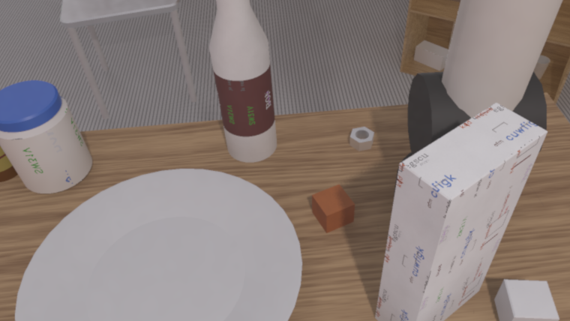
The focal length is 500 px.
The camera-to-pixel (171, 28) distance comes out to 267.0 cm.
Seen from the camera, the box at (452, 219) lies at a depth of 29.4 cm.
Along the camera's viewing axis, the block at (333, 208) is 48.7 cm out.
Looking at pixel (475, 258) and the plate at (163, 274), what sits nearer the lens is pixel (475, 258).
